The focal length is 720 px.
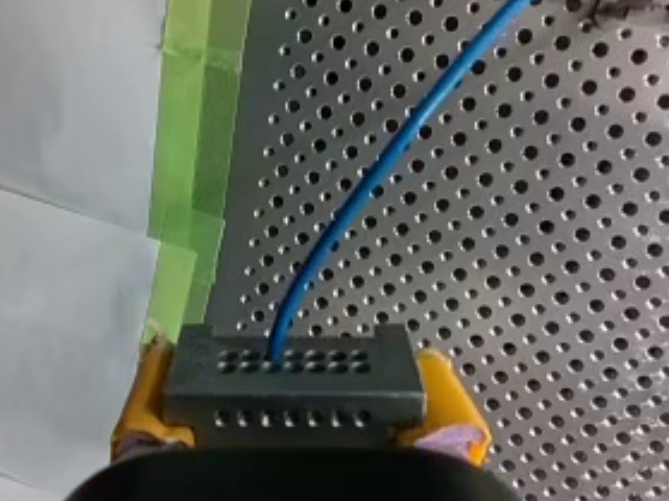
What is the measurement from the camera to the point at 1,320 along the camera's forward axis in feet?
1.72

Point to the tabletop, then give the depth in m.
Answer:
(612, 257), 0.432 m

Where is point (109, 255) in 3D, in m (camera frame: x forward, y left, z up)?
(0.486, 0.155, -0.003)

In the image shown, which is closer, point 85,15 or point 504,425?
point 85,15

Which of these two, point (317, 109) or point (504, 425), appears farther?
point (504, 425)

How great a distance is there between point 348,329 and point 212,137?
15.1 cm

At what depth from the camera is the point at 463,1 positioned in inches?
15.95

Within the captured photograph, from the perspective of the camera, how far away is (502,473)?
19.00 inches

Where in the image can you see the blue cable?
[392, 154]

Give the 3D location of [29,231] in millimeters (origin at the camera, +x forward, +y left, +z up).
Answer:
(494, 213, 14)

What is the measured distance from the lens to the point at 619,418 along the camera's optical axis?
0.46 m

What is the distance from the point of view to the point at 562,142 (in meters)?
0.42

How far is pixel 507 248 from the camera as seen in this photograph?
0.44 meters

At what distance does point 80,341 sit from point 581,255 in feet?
1.13

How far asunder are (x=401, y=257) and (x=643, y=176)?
0.14 m

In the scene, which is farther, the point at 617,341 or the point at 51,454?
the point at 51,454

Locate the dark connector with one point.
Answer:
[288, 377]

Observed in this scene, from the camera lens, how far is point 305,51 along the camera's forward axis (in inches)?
16.75

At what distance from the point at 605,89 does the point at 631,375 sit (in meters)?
0.17

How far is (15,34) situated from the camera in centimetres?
45.3
